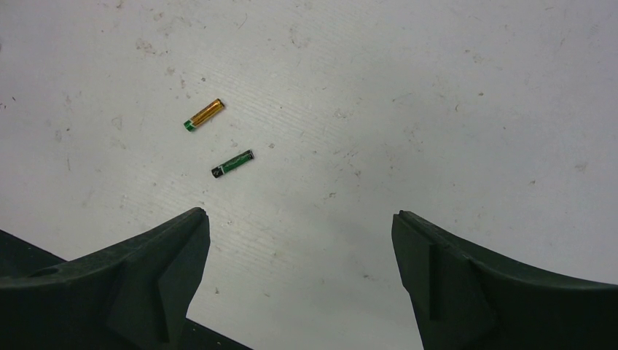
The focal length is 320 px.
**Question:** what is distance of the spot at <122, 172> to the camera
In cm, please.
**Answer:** Its depth is about 31.3 cm.

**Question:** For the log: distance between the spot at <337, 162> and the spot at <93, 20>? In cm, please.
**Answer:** Estimated: 27.9 cm.

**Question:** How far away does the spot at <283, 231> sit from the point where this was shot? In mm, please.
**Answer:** The spot at <283, 231> sits about 319 mm away.

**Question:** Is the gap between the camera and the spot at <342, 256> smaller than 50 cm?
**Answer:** yes

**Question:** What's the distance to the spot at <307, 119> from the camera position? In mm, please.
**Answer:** Roughly 317 mm.

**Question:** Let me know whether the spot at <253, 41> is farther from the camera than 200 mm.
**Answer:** yes

